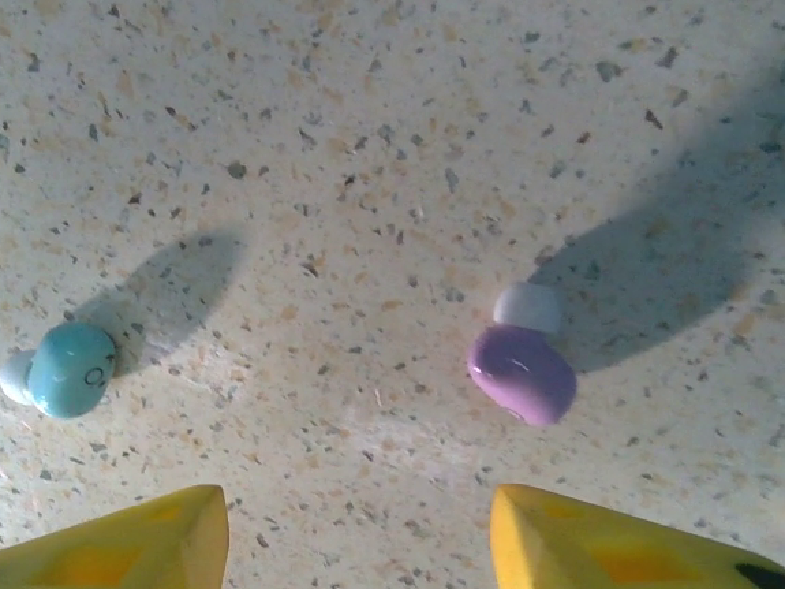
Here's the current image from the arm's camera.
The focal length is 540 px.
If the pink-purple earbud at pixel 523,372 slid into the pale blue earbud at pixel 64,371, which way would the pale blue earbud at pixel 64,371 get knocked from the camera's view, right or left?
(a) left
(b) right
a
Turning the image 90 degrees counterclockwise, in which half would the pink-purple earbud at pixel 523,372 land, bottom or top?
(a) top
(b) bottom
a
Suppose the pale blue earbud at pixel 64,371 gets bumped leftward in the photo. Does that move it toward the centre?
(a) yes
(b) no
b
